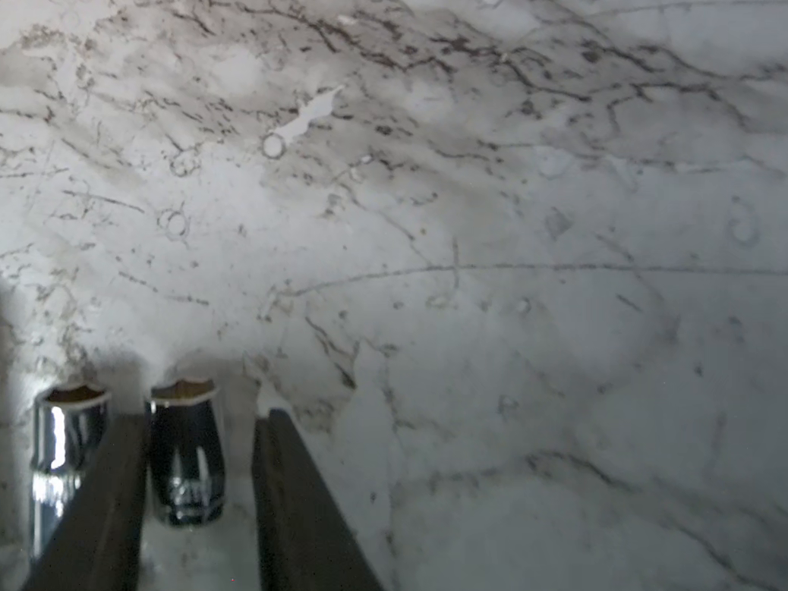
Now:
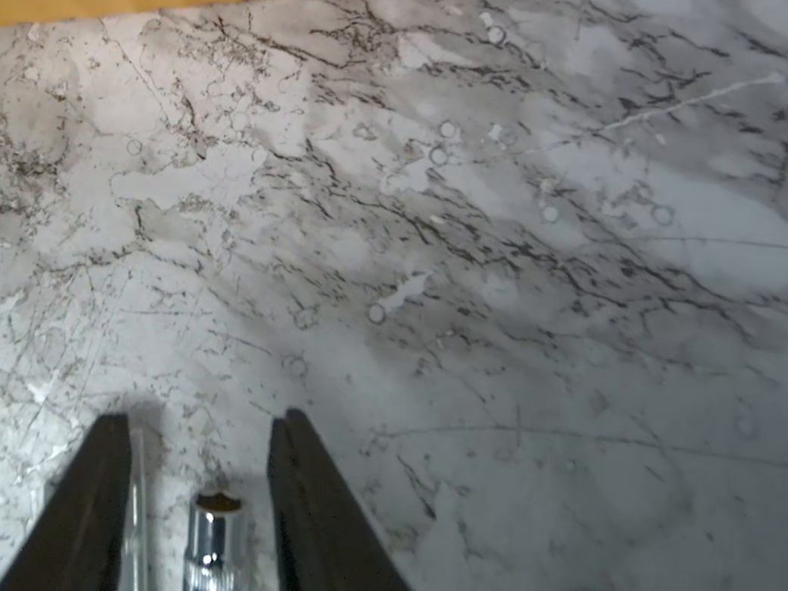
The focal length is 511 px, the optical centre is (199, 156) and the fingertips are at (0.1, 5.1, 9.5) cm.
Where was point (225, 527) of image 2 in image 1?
[76, 422]
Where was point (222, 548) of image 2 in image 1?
[71, 448]
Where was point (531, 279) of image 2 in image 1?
[468, 80]
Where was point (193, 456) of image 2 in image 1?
[52, 346]
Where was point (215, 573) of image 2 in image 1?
[63, 479]
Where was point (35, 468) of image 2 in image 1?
out of view
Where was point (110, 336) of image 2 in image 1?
out of view
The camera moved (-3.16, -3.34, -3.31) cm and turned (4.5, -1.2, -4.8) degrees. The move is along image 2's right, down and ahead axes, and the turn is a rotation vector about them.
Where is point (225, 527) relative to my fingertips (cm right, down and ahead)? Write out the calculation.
Match in image 1: (76, 422)
Lens distortion: small
Without the rotation = (76, 422) rotated by (-4.5, 1.2, 4.8) degrees = (58, 462)
Shift in x = 58 - 225 = -167 px
Pixels from centre = 58 - 199 = -141 px
Depth = (focal length × move right - pixels from centre × move ahead) / shift = (511 × (-3.16) - (-141) × (-3.31)) / (-167) = (-1614.76 - 466.71) / (-167) = -2081.47 / (-167) = 12.5 cm
Right of the camera ≈ 0.6 cm
Down from the camera ≈ 8.5 cm
Offset = (right, down, depth) - fingertips = (0.6, 8.5, 12.5) - (0.1, 5.1, 9.5) = (0.5, 3.4, 3.0) cm
Between the fingers? no
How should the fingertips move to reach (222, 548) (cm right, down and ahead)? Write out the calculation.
Match in image 1: (71, 448)
Lens distortion: small
Without the rotation = (71, 448) rotated by (-4.5, 1.2, 4.8) degrees = (50, 490)
Shift in x = 50 - 222 = -172 px
Pixels from centre = 50 - 199 = -149 px
Depth = (focal length × move right - pixels from centre × move ahead) / shift = (511 × (-3.16) - (-149) × (-3.31)) / (-172) = (-1614.76 - 493.19) / (-172) = -2107.95 / (-172) = 12.3 cm
Right of the camera ≈ 0.6 cm
Down from the camera ≈ 8.9 cm
Offset = (right, down, depth) - fingertips = (0.6, 8.9, 12.3) - (0.1, 5.1, 9.5) = (0.5, 3.8, 2.8) cm
Between the fingers? no
